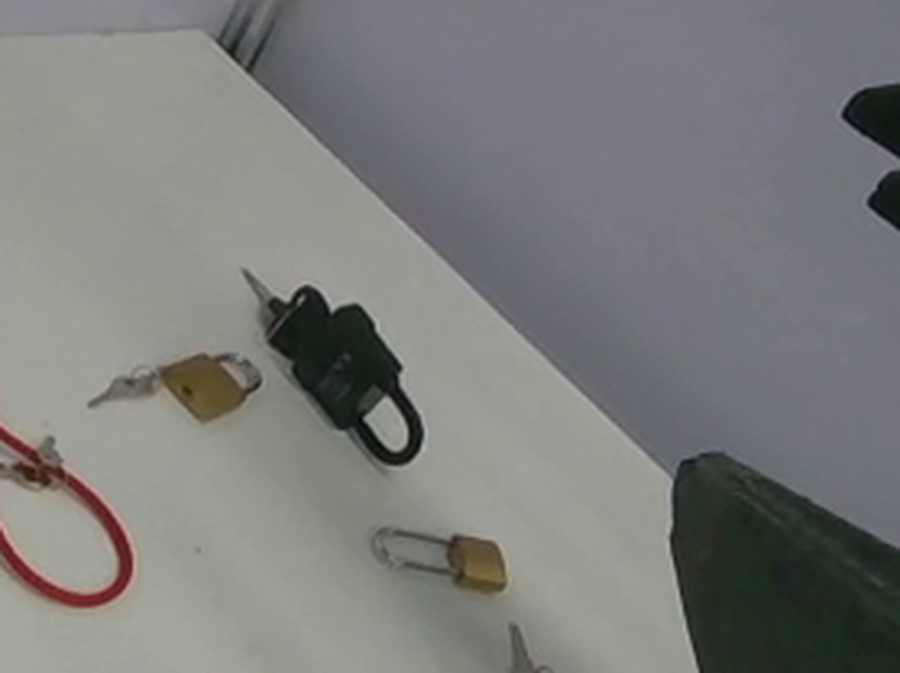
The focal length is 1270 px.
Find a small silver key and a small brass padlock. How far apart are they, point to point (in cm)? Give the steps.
Small silver key: at (137, 380), depth ≈ 66.1 cm
Small brass padlock: at (477, 564), depth ≈ 66.3 cm
Difference across the image ≈ 20.3 cm
Depth difference = 66.3 - 66.1 = 0.2 cm
Straight-line distance = √(difference across the image² + depth difference²) = √(20.3² + 0.2²) = 20.3 cm
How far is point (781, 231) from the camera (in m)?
0.818
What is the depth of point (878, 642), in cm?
9.6
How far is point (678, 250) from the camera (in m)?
0.863
